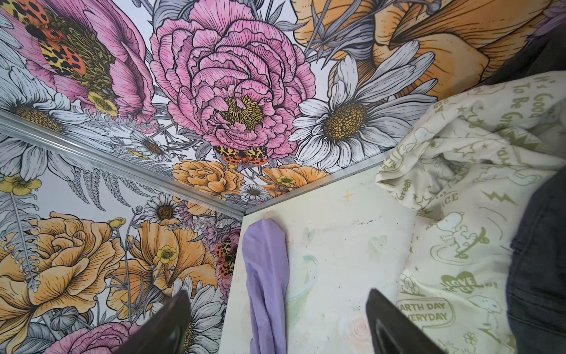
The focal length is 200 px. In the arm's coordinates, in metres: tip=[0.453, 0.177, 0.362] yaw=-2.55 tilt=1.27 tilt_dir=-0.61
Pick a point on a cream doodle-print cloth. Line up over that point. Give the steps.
Cream doodle-print cloth: at (480, 151)
Going straight down, the gripper lands at: (450, 325)
Offset right in the picture ≈ 0.119 m
Offset up in the picture ≈ 0.166 m
Picture right, in the arm's axes = (cos(yaw), sin(yaw)) = (cos(-2.55), sin(-2.55)) = (-0.830, -0.558)
Picture up, in the arm's axes = (-sin(yaw), cos(yaw)) = (0.558, -0.830)
Move = offset right × picture right + offset up × picture up = 0.119 × (-0.830, -0.558) + 0.166 × (0.558, -0.830) = (-0.006, -0.204) m
Goal = tip + move = (0.453, 0.177) + (-0.006, -0.204) = (0.447, -0.027) m
Distance to move = √((-0.006)² + (-0.204)²) = 0.204 m
Lined up already (within 0.02 m)? 0.204 ≥ 0.02, so no
